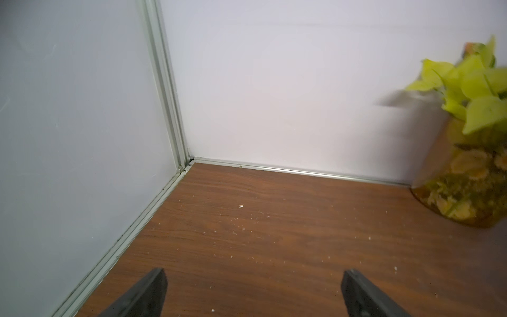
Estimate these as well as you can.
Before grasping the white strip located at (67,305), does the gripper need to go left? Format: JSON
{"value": true}

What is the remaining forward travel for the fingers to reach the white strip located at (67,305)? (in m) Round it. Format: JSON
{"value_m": 0.08}

